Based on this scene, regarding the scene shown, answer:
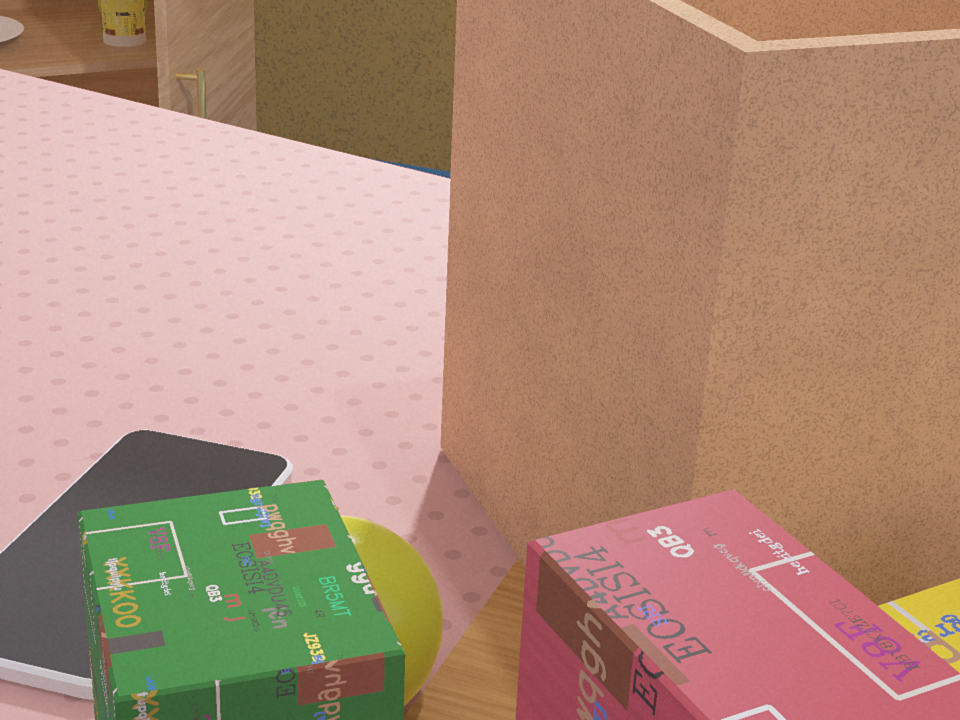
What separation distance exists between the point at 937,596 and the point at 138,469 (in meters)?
0.311

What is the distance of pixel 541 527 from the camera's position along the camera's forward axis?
1.803ft

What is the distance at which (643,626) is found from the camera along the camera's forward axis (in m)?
0.212

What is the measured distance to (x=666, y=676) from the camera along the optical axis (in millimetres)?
203

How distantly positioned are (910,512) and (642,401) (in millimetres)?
89

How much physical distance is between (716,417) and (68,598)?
0.772 feet

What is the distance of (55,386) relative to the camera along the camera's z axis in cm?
68.1

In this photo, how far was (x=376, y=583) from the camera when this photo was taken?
18.06 inches

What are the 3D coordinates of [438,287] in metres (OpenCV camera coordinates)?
(-0.021, -0.037, 0.793)

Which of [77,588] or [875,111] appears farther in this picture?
[77,588]

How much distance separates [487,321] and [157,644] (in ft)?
0.892

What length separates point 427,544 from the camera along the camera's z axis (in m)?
0.583

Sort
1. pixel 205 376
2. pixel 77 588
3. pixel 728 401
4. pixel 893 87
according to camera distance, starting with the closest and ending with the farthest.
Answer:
pixel 893 87
pixel 728 401
pixel 77 588
pixel 205 376

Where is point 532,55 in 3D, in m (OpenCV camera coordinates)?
(0.017, -0.098, 0.505)

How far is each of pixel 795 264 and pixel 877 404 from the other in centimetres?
5.8

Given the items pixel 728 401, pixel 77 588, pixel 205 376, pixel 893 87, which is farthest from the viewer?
pixel 205 376

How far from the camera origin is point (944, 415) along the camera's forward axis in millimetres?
460

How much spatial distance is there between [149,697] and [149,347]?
16.73 inches

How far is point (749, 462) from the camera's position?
17.33 inches

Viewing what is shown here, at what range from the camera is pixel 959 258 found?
43.5 cm

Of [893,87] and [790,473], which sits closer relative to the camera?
[893,87]

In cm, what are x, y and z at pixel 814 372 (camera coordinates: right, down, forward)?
(9.2, 0.3, 43.4)
